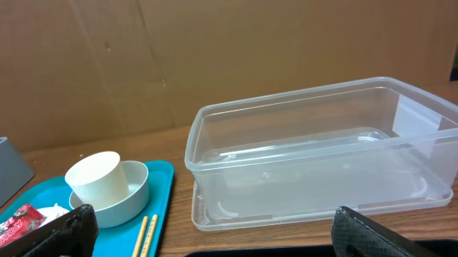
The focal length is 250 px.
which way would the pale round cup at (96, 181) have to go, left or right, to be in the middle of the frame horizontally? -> Right
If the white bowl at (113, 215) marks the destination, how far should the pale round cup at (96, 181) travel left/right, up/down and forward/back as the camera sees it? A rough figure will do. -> Right: 1 centimetre, then down: 5 centimetres, then forward: 2 centimetres
